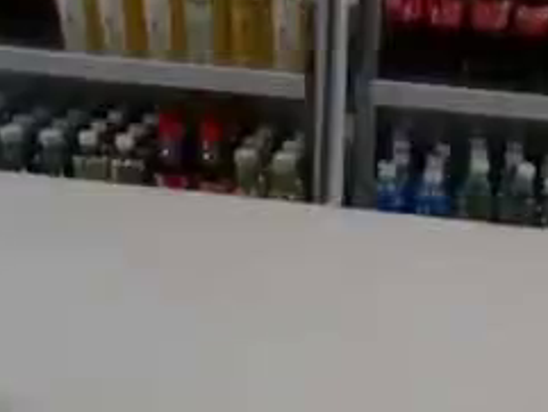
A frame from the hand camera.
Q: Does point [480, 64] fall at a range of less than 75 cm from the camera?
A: no
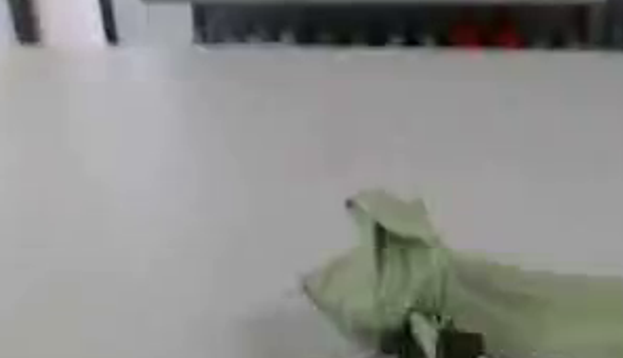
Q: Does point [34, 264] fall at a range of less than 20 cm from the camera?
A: no
